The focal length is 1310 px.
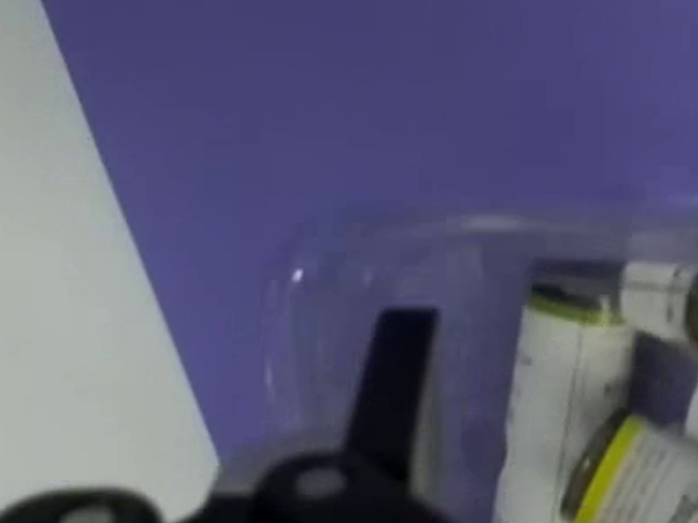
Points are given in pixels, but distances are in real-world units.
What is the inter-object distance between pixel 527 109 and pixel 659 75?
1.30 inches

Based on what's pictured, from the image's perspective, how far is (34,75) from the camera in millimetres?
379

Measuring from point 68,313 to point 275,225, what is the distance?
0.089 meters

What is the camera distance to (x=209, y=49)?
335 mm

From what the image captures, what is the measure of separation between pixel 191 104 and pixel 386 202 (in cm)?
6.4

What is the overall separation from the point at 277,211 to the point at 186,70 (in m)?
0.044

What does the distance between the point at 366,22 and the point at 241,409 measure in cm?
11.5

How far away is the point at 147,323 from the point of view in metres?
0.376

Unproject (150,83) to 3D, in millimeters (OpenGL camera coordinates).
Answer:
(-50, 47, -352)

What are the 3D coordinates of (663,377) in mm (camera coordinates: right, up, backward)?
(57, -21, -234)

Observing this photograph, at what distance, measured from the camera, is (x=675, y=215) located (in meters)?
0.265

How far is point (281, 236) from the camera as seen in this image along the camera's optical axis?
1.102 ft

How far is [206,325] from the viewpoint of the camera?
1.182ft

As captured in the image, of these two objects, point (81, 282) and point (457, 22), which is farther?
point (81, 282)

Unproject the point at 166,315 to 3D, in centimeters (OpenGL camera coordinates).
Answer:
(-4.8, -1.4, -36.9)

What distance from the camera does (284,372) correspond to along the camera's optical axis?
0.346 metres

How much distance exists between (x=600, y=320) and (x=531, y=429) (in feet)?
0.088

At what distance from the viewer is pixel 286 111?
0.325 m

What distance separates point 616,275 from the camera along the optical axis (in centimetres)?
24.3
